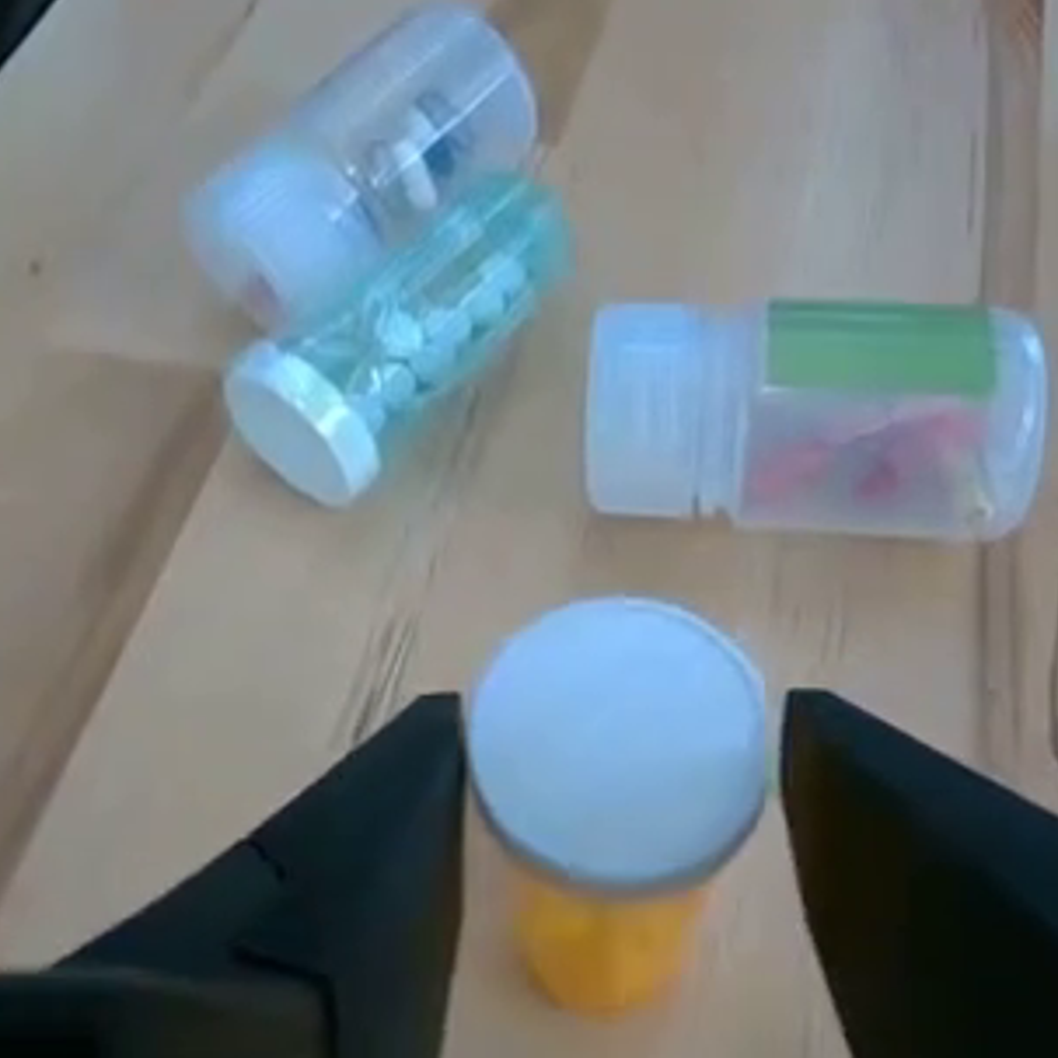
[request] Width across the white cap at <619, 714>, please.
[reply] 1.0 inches.
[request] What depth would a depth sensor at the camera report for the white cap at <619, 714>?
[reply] 3.7 inches.
